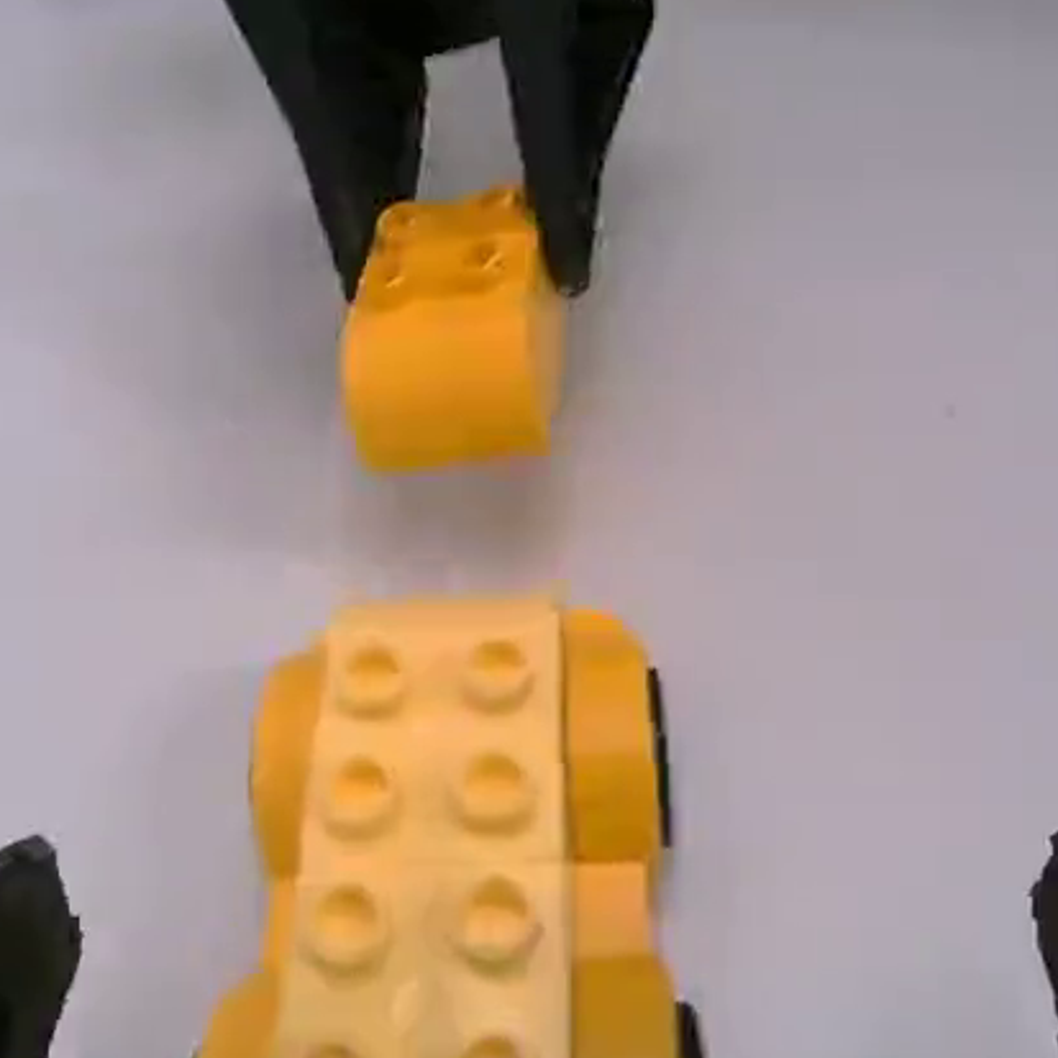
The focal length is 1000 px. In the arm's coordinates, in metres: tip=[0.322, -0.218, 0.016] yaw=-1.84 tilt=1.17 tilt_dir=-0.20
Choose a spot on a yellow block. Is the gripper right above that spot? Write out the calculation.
Yellow block: pixel (454, 339)
Where the gripper would land: (583, 950)
Gap right in the image ≈ -0.015 m
Gap up in the image ≈ 0.086 m
Image right, in the arm's axes = (cos(yaw), sin(yaw)) = (cos(-1.84), sin(-1.84)) = (-0.266, -0.964)
Image up, in the arm's axes = (-sin(yaw), cos(yaw)) = (0.964, -0.266)
Move = gap right × image right + gap up × image up = -0.015 × (-0.266, -0.964) + 0.086 × (0.964, -0.266) = (0.087, -0.008) m
Target = tip + move = (0.322, -0.218) + (0.087, -0.008) = (0.409, -0.226) m
Distance to move = √(0.087² + (-0.008)²) = 0.087 m
Lined up (within 0.02 m)? 0.087 ≥ 0.02, so no
